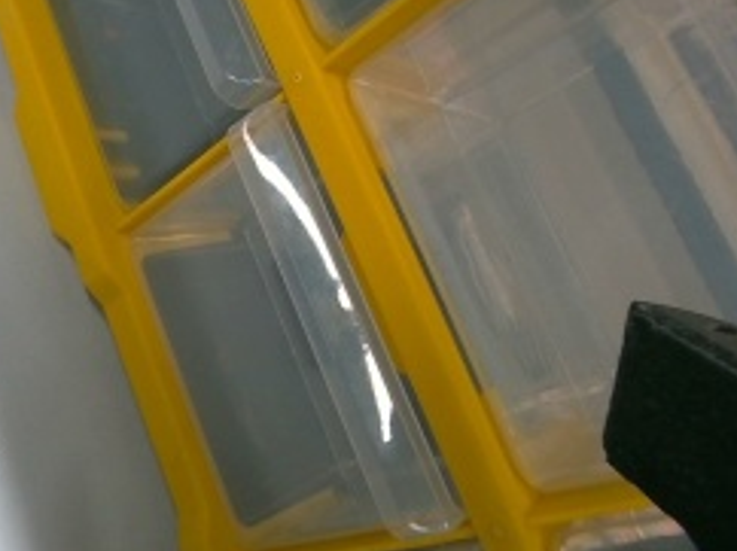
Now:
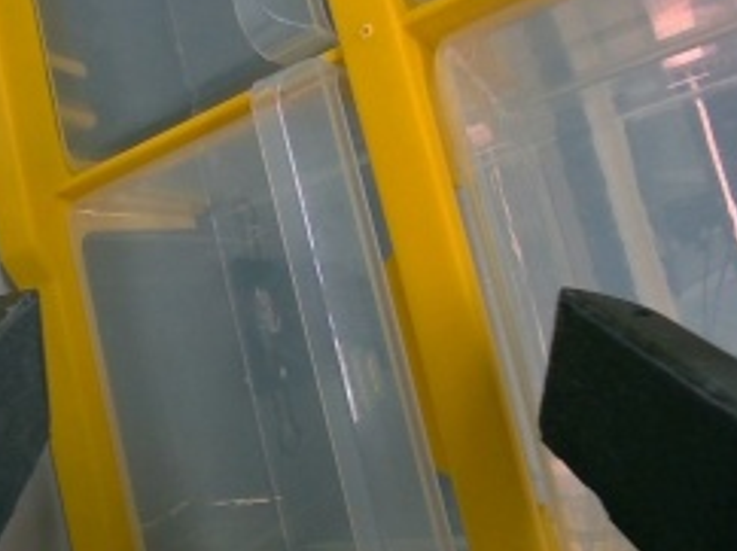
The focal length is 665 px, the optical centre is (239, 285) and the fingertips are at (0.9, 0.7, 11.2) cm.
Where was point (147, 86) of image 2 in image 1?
[176, 137]
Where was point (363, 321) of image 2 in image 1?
[334, 294]
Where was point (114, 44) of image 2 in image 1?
[148, 110]
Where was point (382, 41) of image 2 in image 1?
[309, 83]
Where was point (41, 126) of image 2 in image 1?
[98, 183]
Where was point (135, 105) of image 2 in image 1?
[168, 153]
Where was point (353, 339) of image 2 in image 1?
[331, 310]
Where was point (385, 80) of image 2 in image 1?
[316, 110]
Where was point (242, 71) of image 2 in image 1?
[227, 117]
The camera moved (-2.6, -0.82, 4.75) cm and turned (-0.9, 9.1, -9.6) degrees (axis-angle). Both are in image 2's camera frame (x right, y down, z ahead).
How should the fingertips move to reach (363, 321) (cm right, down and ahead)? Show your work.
Same point in image 1: (334, 294)
Lens distortion: small
Corrected for the turn = (334, 294) rotated by (0.9, -9.1, 9.6) degrees = (226, 290)
Disparity in x = 226 - 363 = -137 px
Pixels from centre = 226 - 239 = -13 px
Depth = (focal length * move right - pixels from centre * move ahead) / disparity = (665 * (-2.6) - (-13) * 4.75) / (-137) = (-1729 - (-61.75)) / (-137) = -1667.25 / (-137) = 12.2 cm
Right of the camera = (x - centre x) * depth / focal length = (363 - 239) * 12.2 / 665 = 2.3 cm
Down from the camera = (y - centre y) * depth / focal length = (321 - 285) * 12.2 / 665 = 0.7 cm
Offset = (right, down, depth) - fingertips = (2.3, 0.7, 12.2) - (0.9, 0.7, 11.2) = (1.4, 0.0, 1.0) cm
Between the fingers? maybe
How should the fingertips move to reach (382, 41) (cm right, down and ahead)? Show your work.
Same point in image 1: (309, 83)
Lens distortion: small
Corrected for the turn = (309, 83) rotated by (0.9, -9.1, 9.6) degrees = (237, 79)
Disparity in x = 237 - 382 = -145 px
Pixels from centre = 237 - 239 = -2 px
Depth = (focal length * move right - pixels from centre * move ahead) / disparity = (665 * (-2.6) - (-2) * 4.75) / (-145) = (-1729 - (-9.5)) / (-145) = -1719.5 / (-145) = 11.9 cm
Right of the camera = (x - centre x) * depth / focal length = (382 - 239) * 11.9 / 665 = 2.6 cm
Down from the camera = (y - centre y) * depth / focal length = (41 - 285) * 11.9 / 665 = -4.4 cm
Offset = (right, down, depth) - fingertips = (2.6, -4.4, 11.9) - (0.9, 0.7, 11.2) = (1.7, -5.1, 0.7) cm
Between the fingers? no
